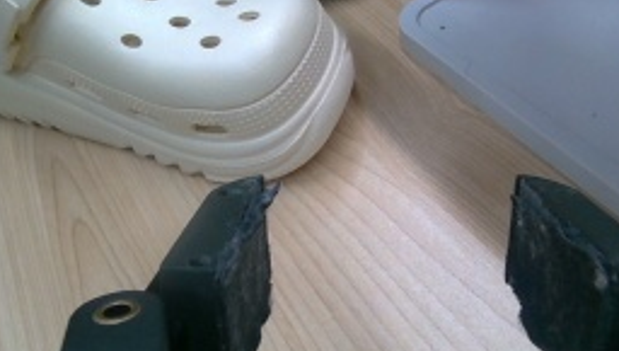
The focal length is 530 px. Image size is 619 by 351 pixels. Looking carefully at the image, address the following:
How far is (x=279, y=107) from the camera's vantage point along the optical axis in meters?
0.22

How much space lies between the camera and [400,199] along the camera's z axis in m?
0.22

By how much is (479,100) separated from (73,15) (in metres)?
0.18

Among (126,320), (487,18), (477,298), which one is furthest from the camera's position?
(487,18)

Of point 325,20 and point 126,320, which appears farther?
point 325,20

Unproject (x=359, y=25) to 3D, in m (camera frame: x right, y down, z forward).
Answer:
(0.028, -0.084, 0.297)

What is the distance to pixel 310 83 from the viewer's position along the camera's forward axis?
221mm

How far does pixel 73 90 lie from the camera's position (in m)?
0.26

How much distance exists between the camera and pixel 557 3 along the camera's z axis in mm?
254

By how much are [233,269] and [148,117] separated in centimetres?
17.8

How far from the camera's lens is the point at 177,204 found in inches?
9.84

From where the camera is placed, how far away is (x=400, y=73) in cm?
26.5

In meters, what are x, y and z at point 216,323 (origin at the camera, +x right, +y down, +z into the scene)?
(-0.013, 0.021, 0.074)

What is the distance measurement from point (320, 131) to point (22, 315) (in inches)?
5.99

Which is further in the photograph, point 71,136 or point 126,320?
point 71,136

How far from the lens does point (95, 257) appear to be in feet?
0.80

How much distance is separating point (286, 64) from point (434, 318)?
0.11m

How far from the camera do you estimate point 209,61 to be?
20.8 cm

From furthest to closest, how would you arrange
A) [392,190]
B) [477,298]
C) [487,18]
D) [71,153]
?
1. [71,153]
2. [487,18]
3. [392,190]
4. [477,298]

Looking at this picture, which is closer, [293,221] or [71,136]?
[293,221]

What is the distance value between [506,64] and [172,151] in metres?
0.16

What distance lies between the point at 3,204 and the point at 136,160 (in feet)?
0.24

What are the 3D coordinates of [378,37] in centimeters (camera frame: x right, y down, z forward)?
(3.8, -7.5, 28.6)
